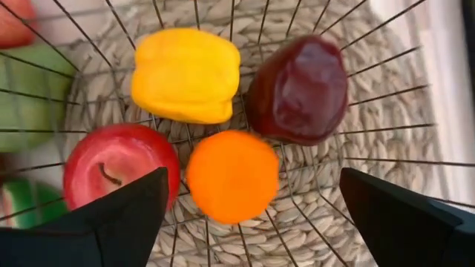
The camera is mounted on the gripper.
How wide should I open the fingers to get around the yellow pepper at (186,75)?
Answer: approximately 7.4cm
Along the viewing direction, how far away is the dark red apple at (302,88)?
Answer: approximately 16.9cm
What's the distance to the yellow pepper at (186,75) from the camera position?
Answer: approximately 16.1cm
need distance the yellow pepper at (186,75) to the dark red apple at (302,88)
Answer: approximately 8.1cm
